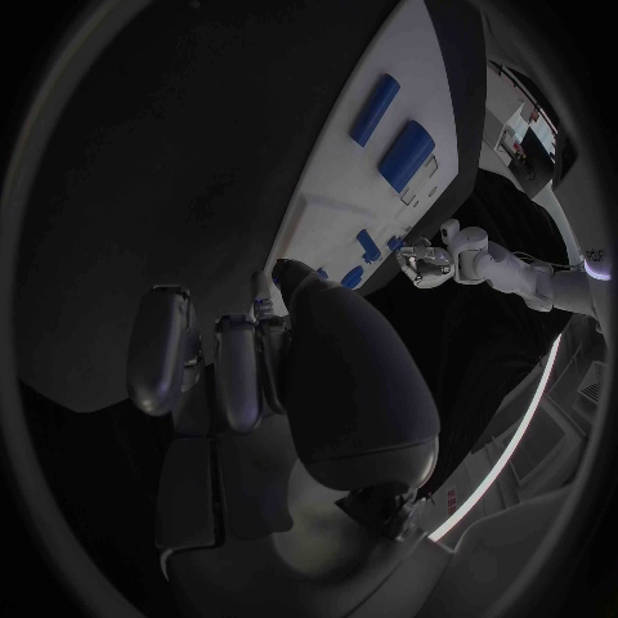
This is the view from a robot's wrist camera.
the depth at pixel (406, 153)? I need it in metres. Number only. 0.116
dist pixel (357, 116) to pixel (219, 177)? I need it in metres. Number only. 0.100
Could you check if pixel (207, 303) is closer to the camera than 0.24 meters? yes
